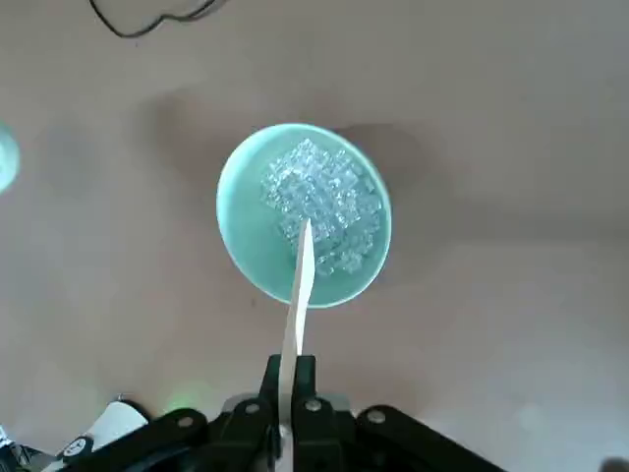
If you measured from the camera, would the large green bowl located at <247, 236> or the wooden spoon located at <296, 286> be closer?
the wooden spoon
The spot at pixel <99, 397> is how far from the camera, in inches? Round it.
33 in
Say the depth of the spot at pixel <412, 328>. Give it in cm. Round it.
50 cm
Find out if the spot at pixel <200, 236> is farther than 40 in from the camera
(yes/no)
no
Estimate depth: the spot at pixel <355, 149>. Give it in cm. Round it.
35 cm
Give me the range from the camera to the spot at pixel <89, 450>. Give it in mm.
708 mm
